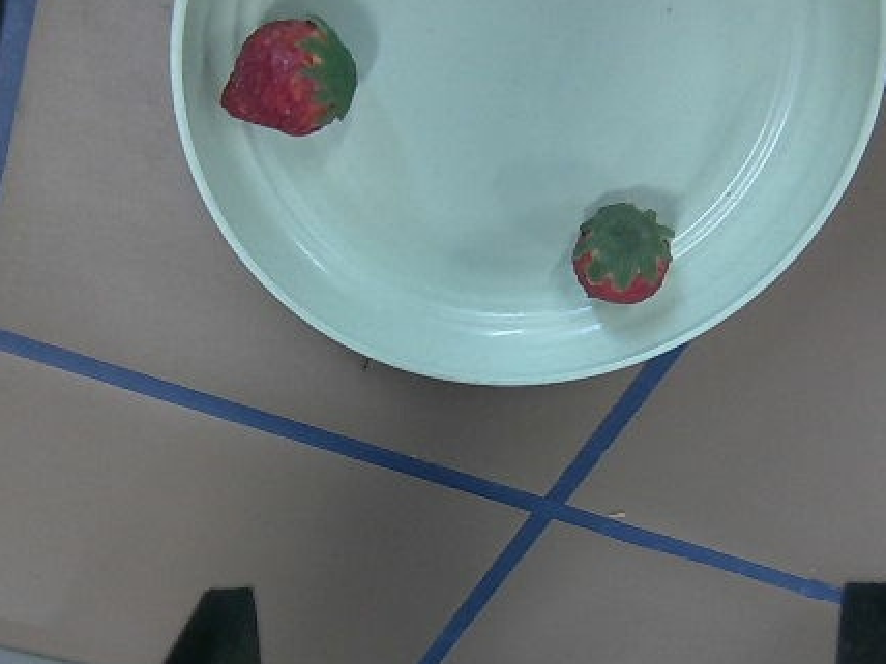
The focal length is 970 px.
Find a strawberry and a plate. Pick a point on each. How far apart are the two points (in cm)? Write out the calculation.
Strawberry: pixel (290, 83), depth ~ 25.4 cm
Plate: pixel (572, 42), depth ~ 27.7 cm
Difference in the image plane ~ 7.8 cm
Depth difference = 27.7 - 25.4 = 2.3 cm
Straight-line distance = sqrt(difference in the image plane**2 + depth difference**2) = sqrt(7.8**2 + 2.3**2) = 8.1 cm
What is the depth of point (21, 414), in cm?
36.1
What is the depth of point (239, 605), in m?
0.13
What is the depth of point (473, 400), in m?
0.37
